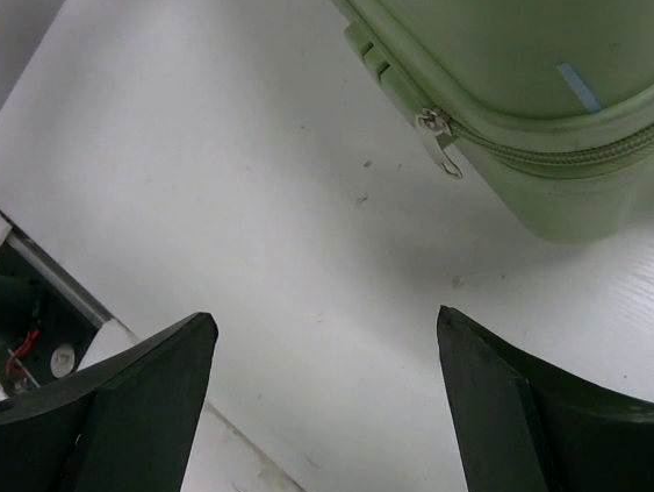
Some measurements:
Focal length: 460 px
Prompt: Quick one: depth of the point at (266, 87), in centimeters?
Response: 39.6

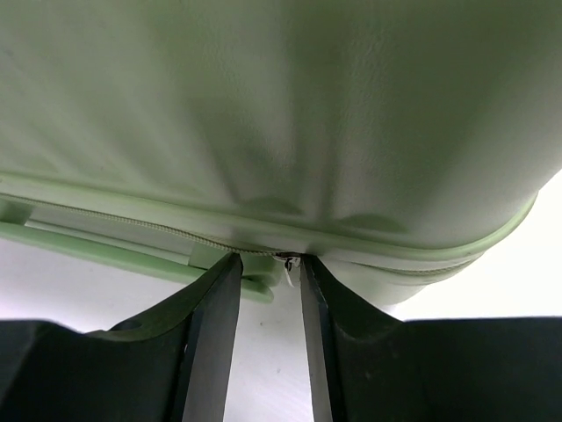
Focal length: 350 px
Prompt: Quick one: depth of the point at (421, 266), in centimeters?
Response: 12.0

